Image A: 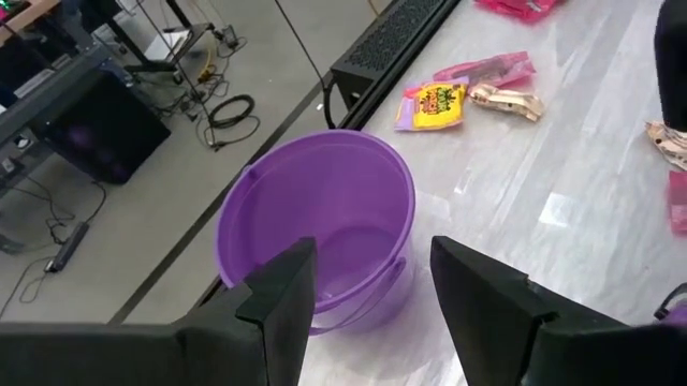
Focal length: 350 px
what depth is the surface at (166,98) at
2.455 meters
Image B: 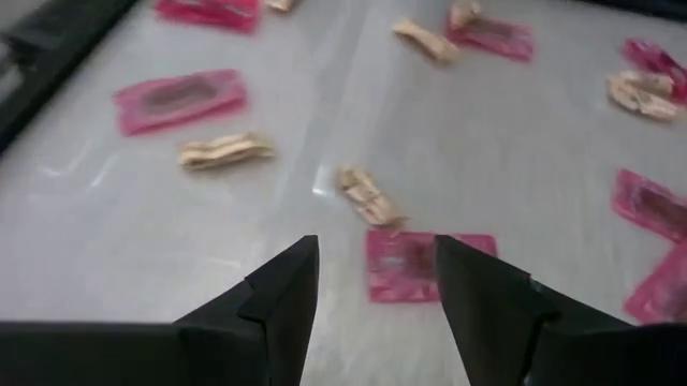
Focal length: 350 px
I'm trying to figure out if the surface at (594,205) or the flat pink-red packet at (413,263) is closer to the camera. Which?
the flat pink-red packet at (413,263)
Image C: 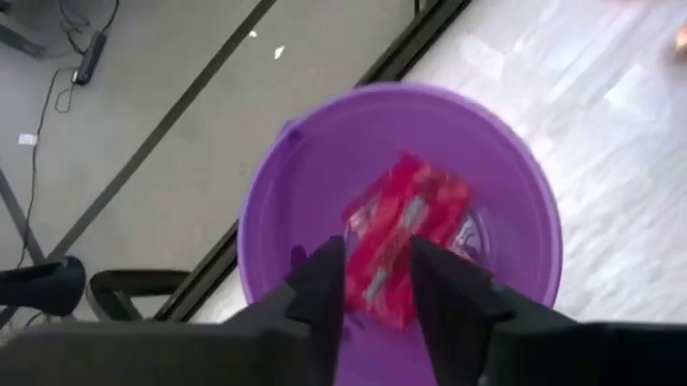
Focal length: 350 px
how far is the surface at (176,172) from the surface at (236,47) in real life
0.585 meters
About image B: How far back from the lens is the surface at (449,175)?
0.319 meters
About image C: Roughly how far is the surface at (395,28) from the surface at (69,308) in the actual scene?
1.730 meters
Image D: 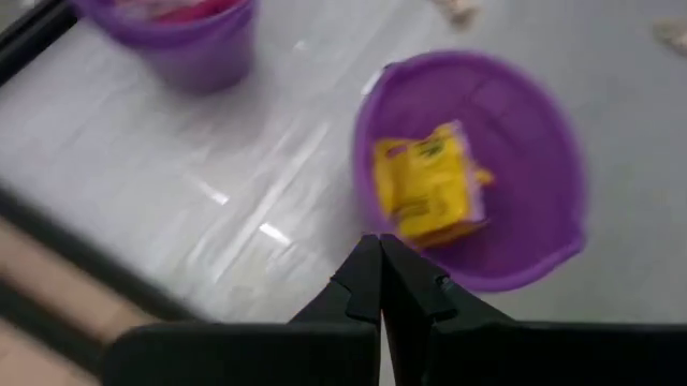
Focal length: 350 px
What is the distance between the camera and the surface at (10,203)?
0.285 meters
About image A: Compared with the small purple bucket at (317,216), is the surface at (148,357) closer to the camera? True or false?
true
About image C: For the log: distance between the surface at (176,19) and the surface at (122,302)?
1.731 meters
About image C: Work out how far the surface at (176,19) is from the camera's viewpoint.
1.629 meters
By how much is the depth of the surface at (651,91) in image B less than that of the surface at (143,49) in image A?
2.301 meters
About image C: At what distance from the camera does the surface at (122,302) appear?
0.301 meters
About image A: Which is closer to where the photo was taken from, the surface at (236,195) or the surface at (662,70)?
the surface at (662,70)
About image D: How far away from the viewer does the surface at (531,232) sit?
0.255 meters
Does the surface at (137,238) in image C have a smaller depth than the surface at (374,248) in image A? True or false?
false
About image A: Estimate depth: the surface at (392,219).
0.312 meters
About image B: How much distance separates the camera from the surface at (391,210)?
0.281 meters
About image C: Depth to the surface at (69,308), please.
1.448 meters
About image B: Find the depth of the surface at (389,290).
0.258 meters
